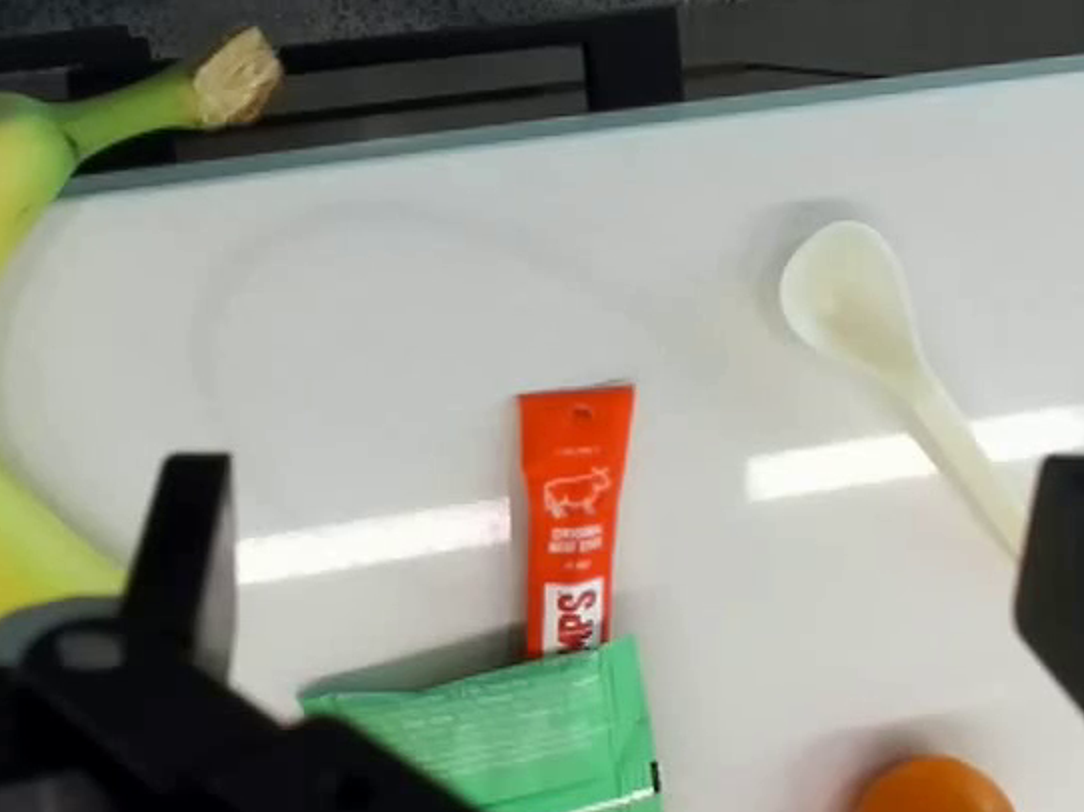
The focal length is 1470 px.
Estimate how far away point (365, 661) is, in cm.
44.1
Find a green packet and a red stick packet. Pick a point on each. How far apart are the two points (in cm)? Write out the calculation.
Green packet: pixel (529, 733), depth ≈ 42.7 cm
Red stick packet: pixel (571, 503), depth ≈ 42.9 cm
Difference in the image plane ≈ 6.8 cm
Depth difference = 42.9 − 42.7 = 0.2 cm
Distance = √(difference in the image plane² + depth difference²) = √(6.8² + 0.2²) = 6.8 cm
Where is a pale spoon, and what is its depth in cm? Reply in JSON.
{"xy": [855, 301], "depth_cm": 43.3}
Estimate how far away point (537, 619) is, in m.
0.434
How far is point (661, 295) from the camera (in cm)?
42.9
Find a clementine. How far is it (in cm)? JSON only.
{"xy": [931, 797], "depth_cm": 45.9}
